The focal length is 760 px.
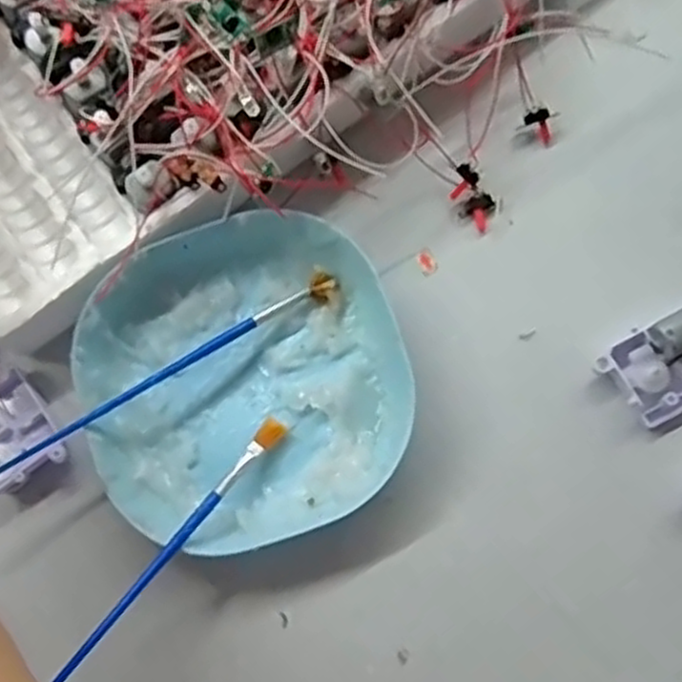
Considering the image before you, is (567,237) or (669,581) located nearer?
(669,581)

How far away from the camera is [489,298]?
1.106ft

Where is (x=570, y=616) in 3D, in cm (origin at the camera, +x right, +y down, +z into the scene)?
(9.0, 10.9, 29.7)

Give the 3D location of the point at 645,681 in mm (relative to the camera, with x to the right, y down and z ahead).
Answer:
(116, 130, 288)

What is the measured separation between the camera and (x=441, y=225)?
0.344m

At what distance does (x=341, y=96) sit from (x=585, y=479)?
18.6 cm

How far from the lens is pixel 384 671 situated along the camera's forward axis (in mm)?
295

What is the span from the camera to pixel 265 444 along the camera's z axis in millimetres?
311

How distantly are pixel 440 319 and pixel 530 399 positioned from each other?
5.1 cm

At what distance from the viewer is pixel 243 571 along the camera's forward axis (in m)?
0.300

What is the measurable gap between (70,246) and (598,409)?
23.5 centimetres

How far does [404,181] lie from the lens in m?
0.345

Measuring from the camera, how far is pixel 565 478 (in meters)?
0.312

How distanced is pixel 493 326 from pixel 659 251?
77mm

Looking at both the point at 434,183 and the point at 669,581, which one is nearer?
the point at 669,581

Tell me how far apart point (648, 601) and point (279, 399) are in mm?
167

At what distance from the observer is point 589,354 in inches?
12.78

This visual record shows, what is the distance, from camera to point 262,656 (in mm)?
295

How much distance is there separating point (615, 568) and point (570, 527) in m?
0.023

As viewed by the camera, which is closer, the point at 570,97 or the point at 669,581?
the point at 669,581

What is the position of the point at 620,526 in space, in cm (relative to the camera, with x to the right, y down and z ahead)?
(11.0, 7.4, 30.4)
